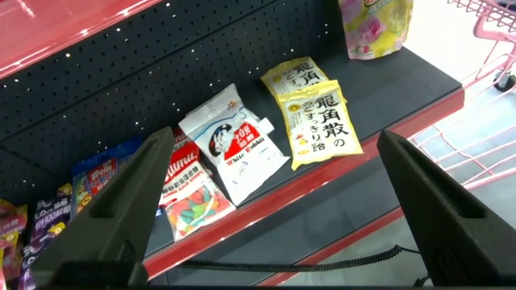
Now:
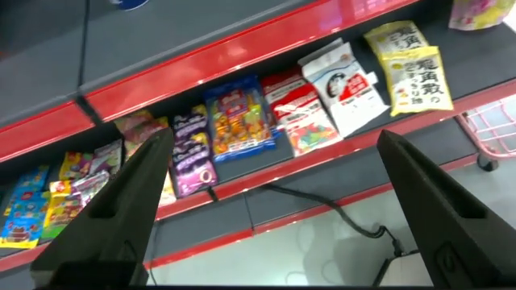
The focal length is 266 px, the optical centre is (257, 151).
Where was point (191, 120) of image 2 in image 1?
[56, 205]
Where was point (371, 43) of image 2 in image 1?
[268, 86]
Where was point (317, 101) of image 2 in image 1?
[196, 164]
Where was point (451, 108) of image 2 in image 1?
[360, 151]
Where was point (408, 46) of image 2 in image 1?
[306, 83]
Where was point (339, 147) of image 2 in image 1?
[230, 221]
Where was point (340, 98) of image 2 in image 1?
[226, 156]
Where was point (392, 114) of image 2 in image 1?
[293, 168]
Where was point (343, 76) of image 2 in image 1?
[228, 127]
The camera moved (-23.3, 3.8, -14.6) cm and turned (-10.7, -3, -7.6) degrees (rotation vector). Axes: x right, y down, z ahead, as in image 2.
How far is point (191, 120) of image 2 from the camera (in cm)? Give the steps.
Match in image 1: (56, 205)
Lens distortion: small
Corrected for the turn = (56, 205) rotated by (10.7, 3, 7.6) degrees = (77, 129)
Parallax in x = 77 − 191 = -114 px
Pixels from centre = 77 − 257 = -180 px
Depth = (focal length × move right − pixels from centre × move ahead) / parallax = (266 × (-23.3) − (-180) × (-14.6)) / (-114) = (-6197.8 − 2628) / (-114) = -8825.8 / (-114) = 77.4 cm
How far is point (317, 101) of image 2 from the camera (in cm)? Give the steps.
Match in image 1: (196, 164)
Lens distortion: small
Corrected for the turn = (196, 164) rotated by (10.7, 3, 7.6) degrees = (212, 107)
Parallax in x = 212 − 317 = -105 px
Pixels from centre = 212 − 257 = -45 px
Depth = (focal length × move right − pixels from centre × move ahead) / parallax = (266 × (-23.3) − (-45) × (-14.6)) / (-105) = (-6197.8 − 657) / (-105) = -6854.8 / (-105) = 65.3 cm
